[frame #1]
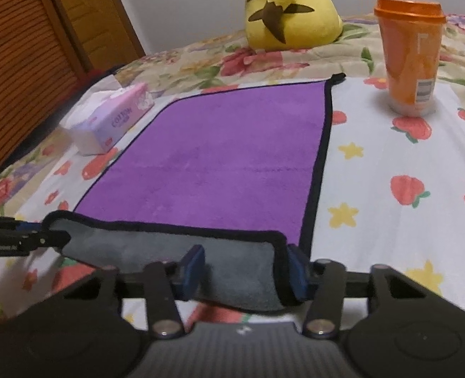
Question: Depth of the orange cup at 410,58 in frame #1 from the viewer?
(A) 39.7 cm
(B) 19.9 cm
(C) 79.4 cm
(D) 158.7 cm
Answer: (B) 19.9 cm

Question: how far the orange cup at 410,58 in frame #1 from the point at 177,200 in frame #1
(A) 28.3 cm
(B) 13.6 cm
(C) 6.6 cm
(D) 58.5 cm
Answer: (A) 28.3 cm

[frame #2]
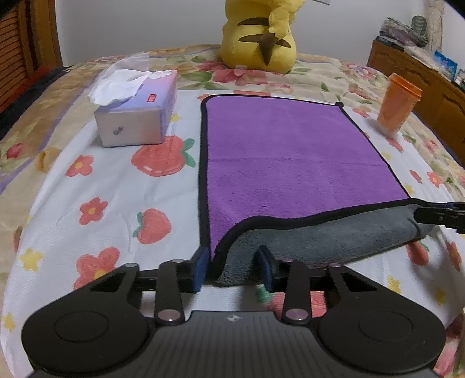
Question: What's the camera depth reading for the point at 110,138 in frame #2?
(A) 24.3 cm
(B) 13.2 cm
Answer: (A) 24.3 cm

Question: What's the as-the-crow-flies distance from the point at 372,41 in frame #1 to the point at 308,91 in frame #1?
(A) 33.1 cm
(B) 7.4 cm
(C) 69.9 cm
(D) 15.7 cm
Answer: (A) 33.1 cm

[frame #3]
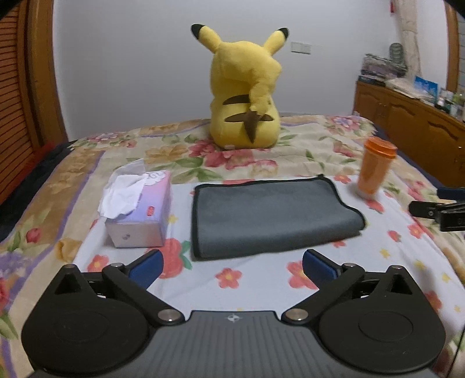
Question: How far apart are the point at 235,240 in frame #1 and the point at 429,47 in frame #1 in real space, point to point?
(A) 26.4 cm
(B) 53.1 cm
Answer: (A) 26.4 cm

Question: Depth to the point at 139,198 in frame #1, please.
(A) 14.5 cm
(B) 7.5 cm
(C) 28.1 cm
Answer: (C) 28.1 cm

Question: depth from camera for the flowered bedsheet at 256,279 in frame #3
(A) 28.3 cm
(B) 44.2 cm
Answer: (A) 28.3 cm

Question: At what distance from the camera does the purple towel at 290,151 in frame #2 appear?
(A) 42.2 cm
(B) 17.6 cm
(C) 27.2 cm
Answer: (C) 27.2 cm

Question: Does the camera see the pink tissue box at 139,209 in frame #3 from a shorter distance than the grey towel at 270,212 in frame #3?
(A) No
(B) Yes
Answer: (B) Yes

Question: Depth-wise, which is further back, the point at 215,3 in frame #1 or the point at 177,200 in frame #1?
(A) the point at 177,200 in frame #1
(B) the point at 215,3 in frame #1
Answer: (B) the point at 215,3 in frame #1

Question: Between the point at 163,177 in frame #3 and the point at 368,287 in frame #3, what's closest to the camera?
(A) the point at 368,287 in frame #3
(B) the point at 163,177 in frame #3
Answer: (A) the point at 368,287 in frame #3

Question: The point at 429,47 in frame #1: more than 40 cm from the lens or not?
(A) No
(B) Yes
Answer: (A) No

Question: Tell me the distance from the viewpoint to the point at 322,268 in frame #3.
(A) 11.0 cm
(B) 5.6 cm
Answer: (A) 11.0 cm

